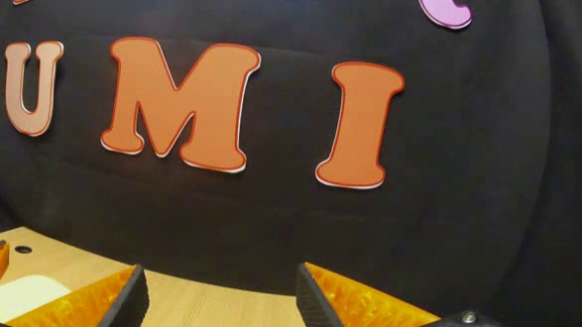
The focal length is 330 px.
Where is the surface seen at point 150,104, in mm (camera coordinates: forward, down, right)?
(638, -145, -307)

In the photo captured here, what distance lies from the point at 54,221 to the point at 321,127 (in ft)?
2.568

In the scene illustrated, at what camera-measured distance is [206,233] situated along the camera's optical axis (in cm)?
71.2

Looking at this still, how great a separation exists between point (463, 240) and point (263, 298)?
0.536m

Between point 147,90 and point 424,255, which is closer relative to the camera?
point 147,90

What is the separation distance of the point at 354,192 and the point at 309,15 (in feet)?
1.480

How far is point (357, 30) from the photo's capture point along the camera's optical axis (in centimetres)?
64.3

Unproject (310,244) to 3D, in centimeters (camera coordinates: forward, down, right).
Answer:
(71.8, 21.1, 5.2)

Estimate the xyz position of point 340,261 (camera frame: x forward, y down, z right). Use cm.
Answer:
(73.0, 26.4, 12.7)

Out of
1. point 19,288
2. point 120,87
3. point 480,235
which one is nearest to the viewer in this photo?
point 19,288

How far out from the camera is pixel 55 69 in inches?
24.52

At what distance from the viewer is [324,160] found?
0.676 meters

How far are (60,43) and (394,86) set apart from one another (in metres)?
0.845

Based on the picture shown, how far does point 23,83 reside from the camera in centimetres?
62.4

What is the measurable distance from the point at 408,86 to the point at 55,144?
88.9cm

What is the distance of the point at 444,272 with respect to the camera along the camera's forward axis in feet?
2.419

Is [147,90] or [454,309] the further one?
[454,309]

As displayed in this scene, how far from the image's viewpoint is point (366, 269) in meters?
0.735

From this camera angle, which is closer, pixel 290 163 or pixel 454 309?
pixel 290 163

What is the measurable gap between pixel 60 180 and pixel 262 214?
1.776 ft

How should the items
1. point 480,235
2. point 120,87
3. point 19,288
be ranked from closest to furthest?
point 19,288
point 120,87
point 480,235

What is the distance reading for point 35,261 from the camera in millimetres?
594

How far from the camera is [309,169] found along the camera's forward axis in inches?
26.76
